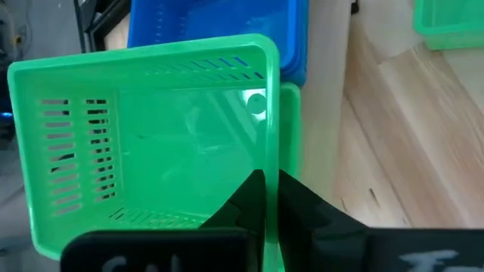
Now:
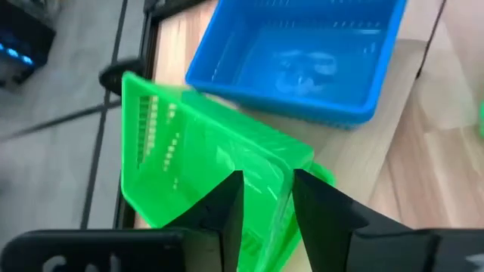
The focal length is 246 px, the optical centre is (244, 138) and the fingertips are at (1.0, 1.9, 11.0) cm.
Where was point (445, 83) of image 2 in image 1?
[384, 9]
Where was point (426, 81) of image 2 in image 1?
[367, 13]
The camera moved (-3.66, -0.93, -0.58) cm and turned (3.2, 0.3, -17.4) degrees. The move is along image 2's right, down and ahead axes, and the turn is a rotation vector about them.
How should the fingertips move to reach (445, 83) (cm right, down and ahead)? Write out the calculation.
In image 1: (384, 9)
Lens distortion: small
Without the rotation = (384, 9) rotated by (-3.2, -0.3, 17.4) degrees = (409, 72)
Shift in x = 409 - 445 = -36 px
Pixels from centre = 409 - 244 = 165 px
Depth = (focal length × move right - pixels from centre × move ahead) / shift = (246 × (-3.66) - 165 × (-0.58)) / (-36) = (-900.36 - (-95.7)) / (-36) = -804.66 / (-36) = 22.4 cm
Right of the camera ≈ 18.7 cm
Down from the camera ≈ -5.1 cm
From the fingertips = (right, down, depth) - fingertips = (18.7, -5.1, 22.4) - (1.0, 1.9, 11.0) = (17.7, -7.0, 11.4) cm
Between the fingers? no
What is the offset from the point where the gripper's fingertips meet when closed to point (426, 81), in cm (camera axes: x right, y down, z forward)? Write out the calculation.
In image 1: (367, 13)
Lens distortion: small
Without the rotation = (367, 13) rotated by (-3.2, -0.3, 17.4) degrees = (392, 71)
Shift in x = 392 - 426 = -34 px
Pixels from centre = 392 - 244 = 148 px
Depth = (focal length × move right - pixels from centre × move ahead) / shift = (246 × (-3.66) - 148 × (-0.58)) / (-34) = (-900.36 - (-85.84)) / (-34) = -814.52 / (-34) = 24.0 cm
Right of the camera ≈ 18.1 cm
Down from the camera ≈ -5.6 cm
From the fingertips = (right, down, depth) - fingertips = (18.1, -5.6, 24.0) - (1.0, 1.9, 11.0) = (17.1, -7.5, 13.0) cm
Between the fingers? no
